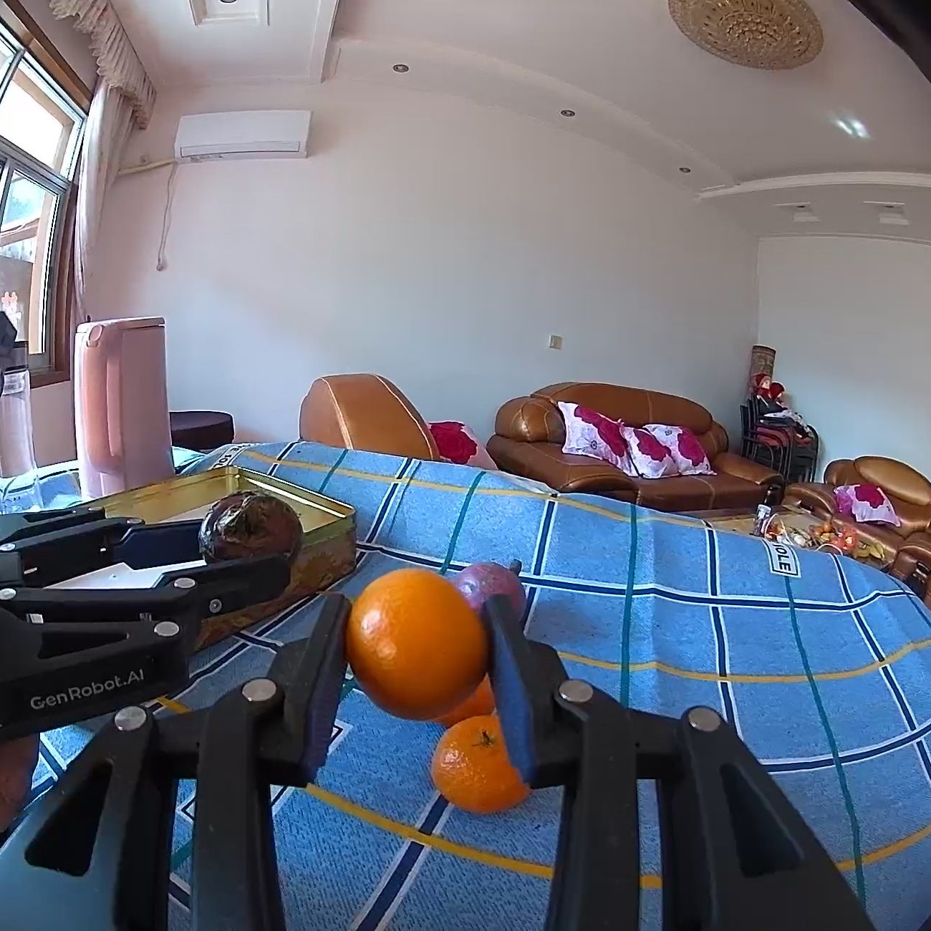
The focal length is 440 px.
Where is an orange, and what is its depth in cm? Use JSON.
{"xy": [414, 638], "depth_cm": 9.4}
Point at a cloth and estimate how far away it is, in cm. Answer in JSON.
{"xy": [354, 851], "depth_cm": 13.3}
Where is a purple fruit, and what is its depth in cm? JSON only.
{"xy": [481, 580], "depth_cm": 27.9}
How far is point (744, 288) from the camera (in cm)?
299.1
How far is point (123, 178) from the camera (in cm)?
170.7
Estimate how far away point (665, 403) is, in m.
2.812
